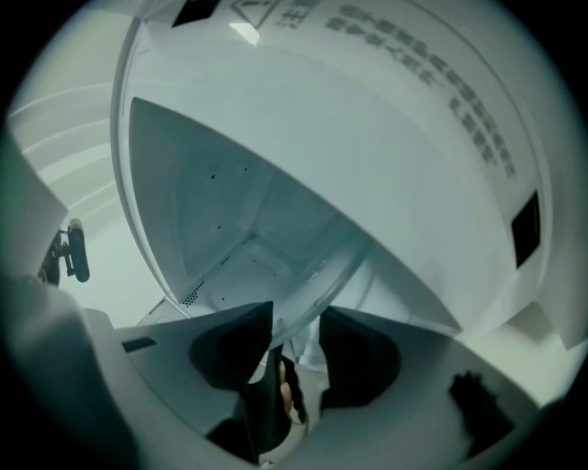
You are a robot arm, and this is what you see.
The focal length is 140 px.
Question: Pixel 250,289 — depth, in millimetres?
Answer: ~296mm

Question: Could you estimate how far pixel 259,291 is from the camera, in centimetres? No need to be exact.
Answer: ~31cm

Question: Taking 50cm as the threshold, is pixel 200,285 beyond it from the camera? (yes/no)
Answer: no

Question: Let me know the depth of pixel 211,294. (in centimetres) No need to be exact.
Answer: ~23cm

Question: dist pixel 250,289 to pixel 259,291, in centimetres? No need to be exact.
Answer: ~2cm

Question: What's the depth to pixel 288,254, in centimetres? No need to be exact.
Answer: ~39cm

